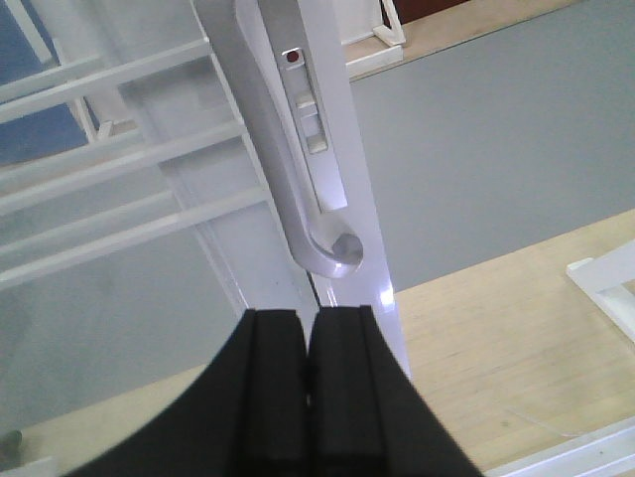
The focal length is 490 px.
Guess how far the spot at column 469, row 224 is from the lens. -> 154.8 cm
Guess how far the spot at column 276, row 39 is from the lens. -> 35.5 cm
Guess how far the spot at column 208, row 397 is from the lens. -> 8.1 cm
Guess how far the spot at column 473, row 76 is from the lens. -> 231.0 cm
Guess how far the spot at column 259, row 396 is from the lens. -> 8.5 cm
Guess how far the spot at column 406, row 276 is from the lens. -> 142.6 cm
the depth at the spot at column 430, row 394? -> 110.2 cm
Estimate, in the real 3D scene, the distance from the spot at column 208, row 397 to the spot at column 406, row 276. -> 139.0 cm
